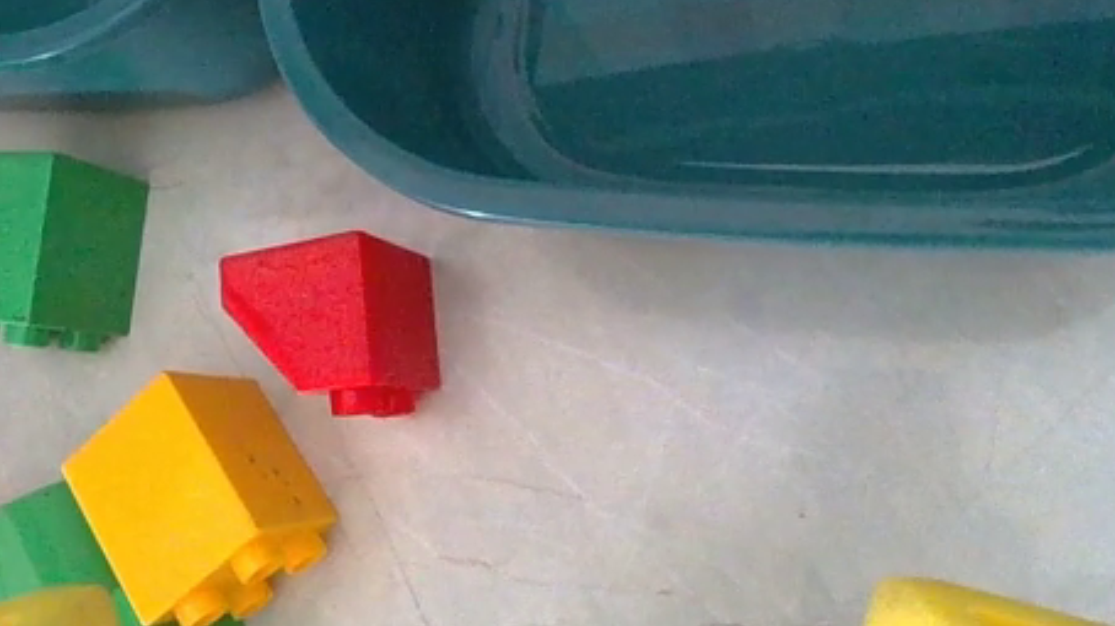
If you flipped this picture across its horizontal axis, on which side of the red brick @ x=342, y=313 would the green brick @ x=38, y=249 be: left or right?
left
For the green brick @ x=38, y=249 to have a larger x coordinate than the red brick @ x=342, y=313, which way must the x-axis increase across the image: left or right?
left
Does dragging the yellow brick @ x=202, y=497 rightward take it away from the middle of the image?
no
